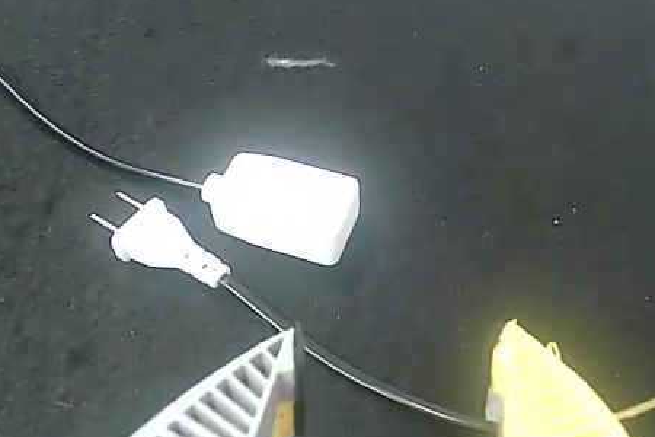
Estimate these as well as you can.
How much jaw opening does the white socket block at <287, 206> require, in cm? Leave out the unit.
3.3

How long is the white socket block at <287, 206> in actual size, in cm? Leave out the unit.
5.7

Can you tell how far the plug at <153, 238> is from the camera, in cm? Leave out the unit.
23.0

